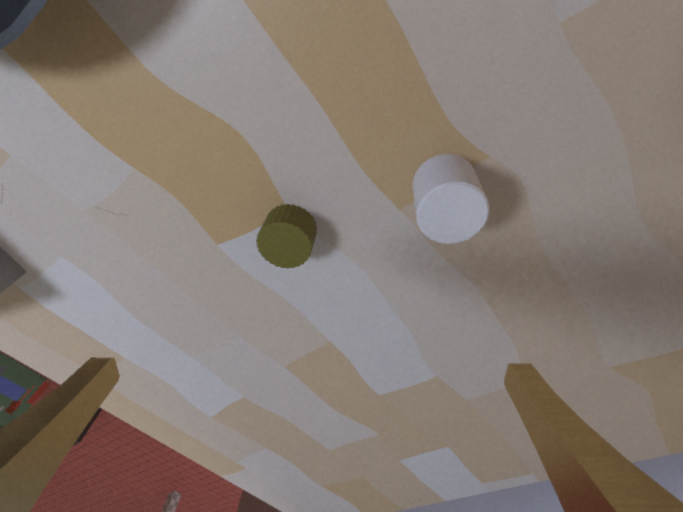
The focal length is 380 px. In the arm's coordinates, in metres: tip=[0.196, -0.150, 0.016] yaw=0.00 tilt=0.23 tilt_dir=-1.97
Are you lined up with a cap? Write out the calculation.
Cap: at (287, 236)
Going straight down, the gripper lands at: (347, 186)
Offset right in the picture ≈ -0.025 m
Offset up in the picture ≈ -0.018 m
Picture right, in the arm's axes = (cos(yaw), sin(yaw)) = (cos(0.00), sin(0.00)) = (1.000, 0.000)
Picture up, in the arm's axes = (-sin(yaw), cos(yaw)) = (0.000, 1.000)
Move = offset right × picture right + offset up × picture up = -0.025 × (1.000, 0.000) + (-0.018) × (0.000, 1.000) = (-0.025, -0.018) m
Target = tip + move = (0.196, -0.150) + (-0.025, -0.018) = (0.171, -0.168) m
Length of the move = √((-0.025)² + (-0.018)²) = 0.031 m
Lined up (within 0.02 m)? 0.031 ≥ 0.02, so no
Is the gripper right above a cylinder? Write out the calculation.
Cylinder: at (448, 199)
Going straight down, the gripper lands at: (347, 186)
Offset right in the picture ≈ 0.039 m
Offset up in the picture ≈ 0.010 m, after correcting for the viewing angle (in raw pixels, the point is below the landing spot)
Picture right, in the arm's axes = (cos(yaw), sin(yaw)) = (cos(0.00), sin(0.00)) = (1.000, 0.000)
Picture up, in the arm's axes = (-sin(yaw), cos(yaw)) = (0.000, 1.000)
Move = offset right × picture right + offset up × picture up = 0.039 × (1.000, 0.000) + 0.010 × (0.000, 1.000) = (0.039, 0.010) m
Target = tip + move = (0.196, -0.150) + (0.039, 0.010) = (0.235, -0.140) m
Length of the move = √(0.039² + 0.010²) = 0.040 m
Lined up (within 0.02 m)? 0.040 ≥ 0.02, so no
